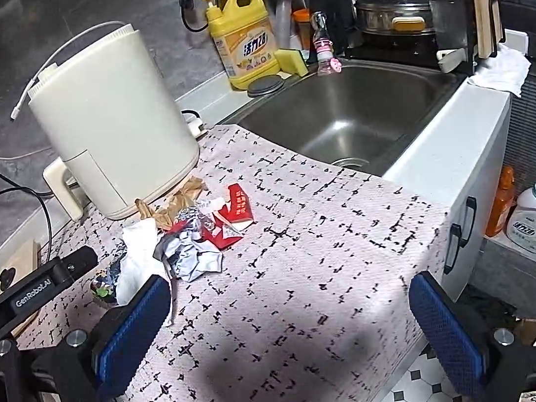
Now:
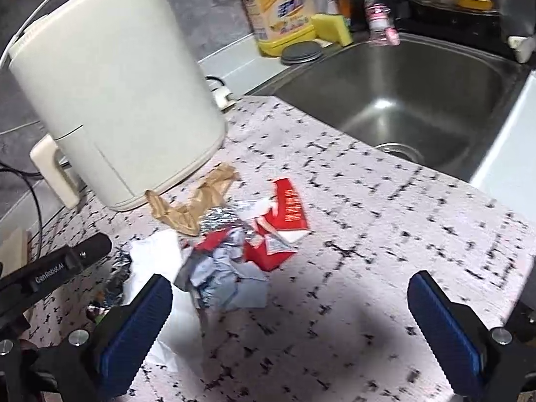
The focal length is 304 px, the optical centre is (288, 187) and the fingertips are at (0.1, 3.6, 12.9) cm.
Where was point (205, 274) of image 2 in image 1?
[174, 248]
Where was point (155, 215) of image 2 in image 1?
[142, 218]
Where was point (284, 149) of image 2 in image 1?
[241, 164]
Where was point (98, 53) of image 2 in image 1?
[98, 96]
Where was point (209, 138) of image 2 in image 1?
[185, 159]
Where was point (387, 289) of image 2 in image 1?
[306, 258]
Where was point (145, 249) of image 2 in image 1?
[133, 233]
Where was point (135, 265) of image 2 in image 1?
[126, 247]
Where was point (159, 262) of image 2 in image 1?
[142, 242]
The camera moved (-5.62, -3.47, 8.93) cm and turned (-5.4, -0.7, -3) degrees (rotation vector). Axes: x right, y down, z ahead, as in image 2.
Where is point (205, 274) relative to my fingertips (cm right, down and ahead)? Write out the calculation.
Match in image 1: (174, 248)
Lens distortion: small
Without the rotation = (174, 248) rotated by (5.4, 0.7, 3) degrees = (177, 213)
Parallax in y = 213 - 274 = -61 px
Pixels from centre = 213 - 187 = 26 px
Depth = (focal length · move down - pixels from centre · move ahead) / parallax = (304 · (-3.47) - 26 · 8.93) / (-61) = (-1054.88 - 232.18) / (-61) = -1287.06 / (-61) = 21.1 cm
Right of the camera ≈ -6.1 cm
Down from the camera ≈ 6.3 cm
From the fingertips = (right, down, depth) - fingertips = (-6.1, 6.3, 21.1) - (0.1, 3.6, 12.9) = (-6.2, 2.7, 8.2) cm
Between the fingers? no
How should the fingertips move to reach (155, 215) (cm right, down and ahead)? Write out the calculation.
Match in image 1: (142, 218)
Lens distortion: large, but it has little effect on this depth
Without the rotation = (142, 218) rotated by (5.4, 0.7, 3) degrees = (146, 182)
Parallax in y = 182 - 215 = -33 px
Pixels from centre = 182 - 187 = -5 px
Depth = (focal length · move down - pixels from centre · move ahead) / parallax = (304 · (-3.47) - (-5) · 8.93) / (-33) = (-1054.88 - (-44.65)) / (-33) = -1010.23 / (-33) = 30.6 cm
Right of the camera ≈ -14.5 cm
Down from the camera ≈ 3.0 cm
From the fingertips = (right, down, depth) - fingertips = (-14.5, 3.0, 30.6) - (0.1, 3.6, 12.9) = (-14.6, -0.6, 17.7) cm
Between the fingers? no
